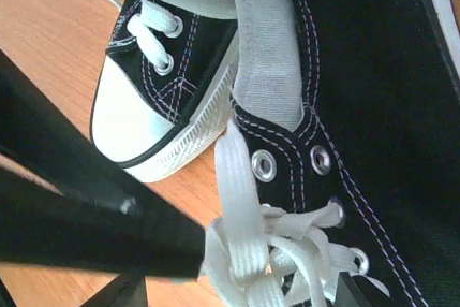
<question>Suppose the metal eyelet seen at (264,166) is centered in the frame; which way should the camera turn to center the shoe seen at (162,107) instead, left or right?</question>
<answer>left</answer>
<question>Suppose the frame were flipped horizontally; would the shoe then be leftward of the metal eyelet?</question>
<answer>no</answer>
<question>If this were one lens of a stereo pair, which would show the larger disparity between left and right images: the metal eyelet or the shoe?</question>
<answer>the metal eyelet</answer>
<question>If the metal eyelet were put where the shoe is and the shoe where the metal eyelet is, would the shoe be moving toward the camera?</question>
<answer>yes</answer>
